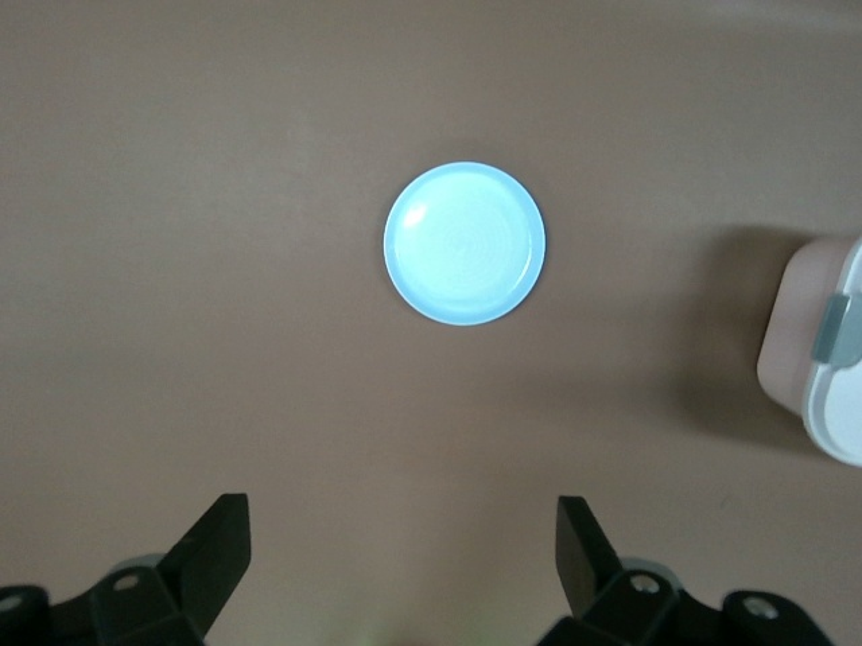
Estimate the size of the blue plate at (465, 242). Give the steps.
True size ≈ 18.7 cm
Opposite edges: (464, 162), (464, 325)
Apparent size = 325 − 162 = 163 px
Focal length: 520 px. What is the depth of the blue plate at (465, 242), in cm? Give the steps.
Distance = focal length × true size / apparent size = 520 × 18.7 / 163 = 59.7 cm
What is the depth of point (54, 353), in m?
0.663
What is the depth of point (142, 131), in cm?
61.4
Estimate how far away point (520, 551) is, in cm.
67.5
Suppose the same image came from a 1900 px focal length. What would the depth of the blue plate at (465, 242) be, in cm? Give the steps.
Distance = focal length × true size / apparent size = 1900 × 18.7 / 163 = 218.0 cm
